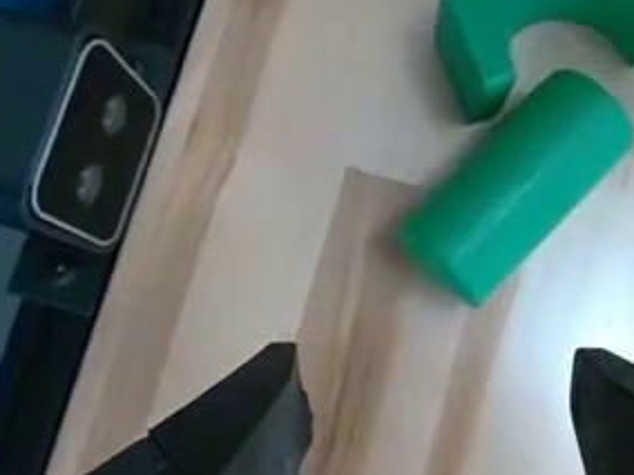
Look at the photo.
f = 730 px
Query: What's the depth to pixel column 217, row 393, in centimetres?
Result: 8.8 centimetres.
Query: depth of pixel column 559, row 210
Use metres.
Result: 0.179 metres.
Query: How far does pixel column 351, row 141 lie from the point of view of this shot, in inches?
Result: 8.2 inches.
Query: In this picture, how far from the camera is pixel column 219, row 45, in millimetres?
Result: 217 millimetres.
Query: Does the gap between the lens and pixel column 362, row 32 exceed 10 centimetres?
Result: Yes.
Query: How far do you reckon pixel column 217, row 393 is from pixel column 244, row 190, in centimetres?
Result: 12.5 centimetres.
